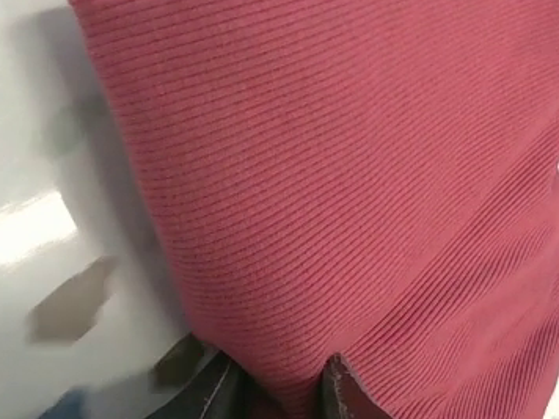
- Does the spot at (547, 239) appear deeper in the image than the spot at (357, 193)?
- yes
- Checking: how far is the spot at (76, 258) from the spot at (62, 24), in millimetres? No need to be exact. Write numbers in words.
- forty-three millimetres
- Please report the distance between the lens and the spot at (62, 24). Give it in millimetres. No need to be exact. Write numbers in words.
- one hundred fifteen millimetres
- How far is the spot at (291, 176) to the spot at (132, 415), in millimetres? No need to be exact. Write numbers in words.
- sixty-two millimetres
